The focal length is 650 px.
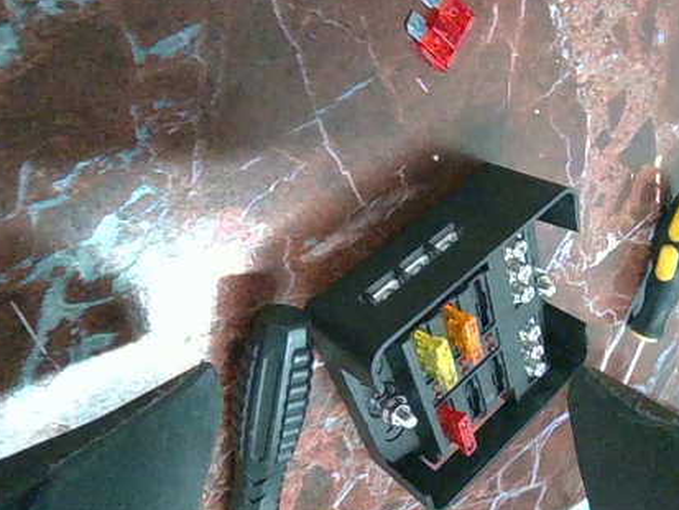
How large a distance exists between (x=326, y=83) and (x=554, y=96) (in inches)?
3.89

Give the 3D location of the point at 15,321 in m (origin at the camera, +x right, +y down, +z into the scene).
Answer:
(-0.068, 0.014, 0.141)

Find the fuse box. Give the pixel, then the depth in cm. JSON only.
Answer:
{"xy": [452, 339], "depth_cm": 19.6}

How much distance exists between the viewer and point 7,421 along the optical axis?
14.7cm

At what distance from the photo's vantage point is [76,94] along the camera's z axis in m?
0.133

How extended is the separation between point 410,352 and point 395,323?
0.061 feet

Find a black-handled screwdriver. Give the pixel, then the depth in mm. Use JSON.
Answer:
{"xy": [272, 425], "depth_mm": 172}

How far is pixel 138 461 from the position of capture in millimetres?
106

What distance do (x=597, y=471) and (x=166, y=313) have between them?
0.346 feet

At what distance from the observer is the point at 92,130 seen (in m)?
0.137

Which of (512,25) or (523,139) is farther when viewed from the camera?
(523,139)

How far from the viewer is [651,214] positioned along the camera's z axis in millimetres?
300

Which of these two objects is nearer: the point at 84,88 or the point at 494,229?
the point at 84,88

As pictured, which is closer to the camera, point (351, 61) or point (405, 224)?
point (351, 61)

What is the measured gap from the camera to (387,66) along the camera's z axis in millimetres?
176

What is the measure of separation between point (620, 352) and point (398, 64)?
9.14 inches

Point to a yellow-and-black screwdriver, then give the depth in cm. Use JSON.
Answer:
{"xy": [674, 252], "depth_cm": 29.8}

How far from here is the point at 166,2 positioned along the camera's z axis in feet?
0.452

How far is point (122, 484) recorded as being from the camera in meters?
0.100

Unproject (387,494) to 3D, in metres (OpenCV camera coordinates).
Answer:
(0.019, 0.094, 0.247)
